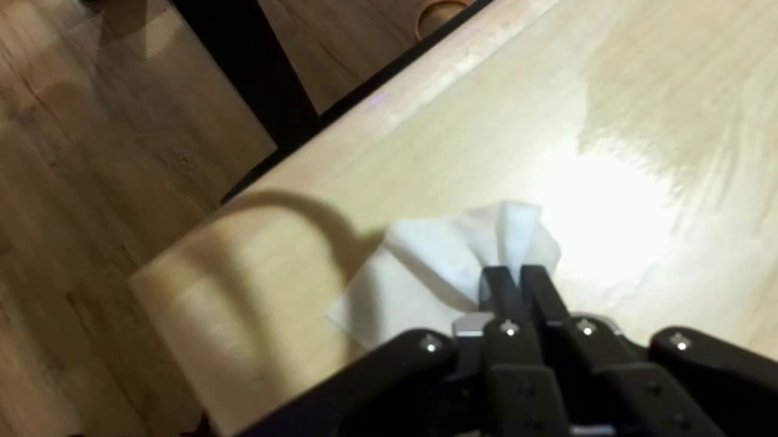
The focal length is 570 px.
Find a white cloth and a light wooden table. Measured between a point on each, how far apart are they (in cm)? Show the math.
White cloth: pixel (413, 283), depth ≈ 17.9 cm
Light wooden table: pixel (770, 127), depth ≈ 18.2 cm
Gap in the image plane ≈ 12.4 cm
Depth gap = 18.2 - 17.9 = 0.3 cm
Straight-line distance = sqrt(gap in the image plane^2 + depth gap^2) = sqrt(12.4^2 + 0.3^2) = 12.4 cm
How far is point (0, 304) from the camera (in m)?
1.063
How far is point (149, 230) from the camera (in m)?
1.073
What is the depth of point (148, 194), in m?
1.098
